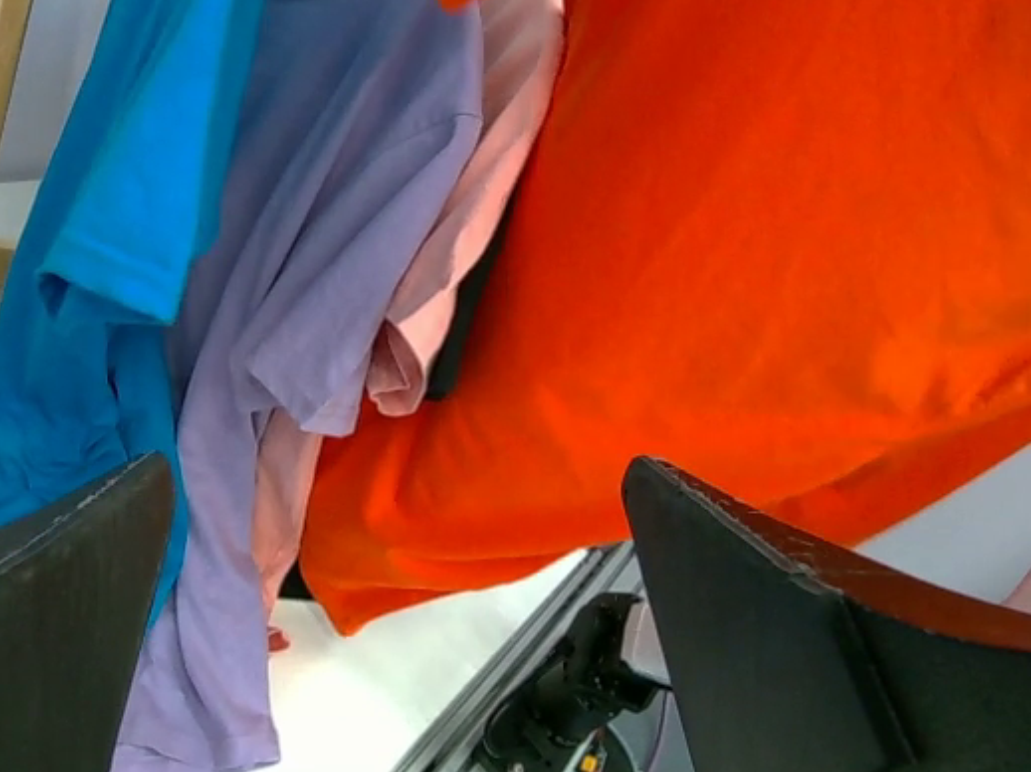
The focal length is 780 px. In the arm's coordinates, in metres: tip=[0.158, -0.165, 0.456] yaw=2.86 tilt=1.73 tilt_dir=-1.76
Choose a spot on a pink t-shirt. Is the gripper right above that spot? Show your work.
Pink t-shirt: at (522, 12)
Going straight down, the gripper lands: below the image
Gap right in the image ≈ 0.054 m
Gap up in the image ≈ 0.348 m
Image right, in the arm's axes = (cos(yaw), sin(yaw)) = (cos(2.86), sin(2.86)) = (-0.961, 0.278)
Image up, in the arm's axes = (-sin(yaw), cos(yaw)) = (-0.278, -0.961)
Move = gap right · image right + gap up · image up = 0.054 · (-0.961, 0.278) + 0.348 · (-0.278, -0.961) = (-0.149, -0.319) m
Target = tip + move = (0.158, -0.165) + (-0.149, -0.319) = (0.009, -0.484) m
Distance to move = √((-0.149)² + (-0.319)²) = 0.352 m
Lined up (within 0.02 m)? 0.352 ≥ 0.02, so no
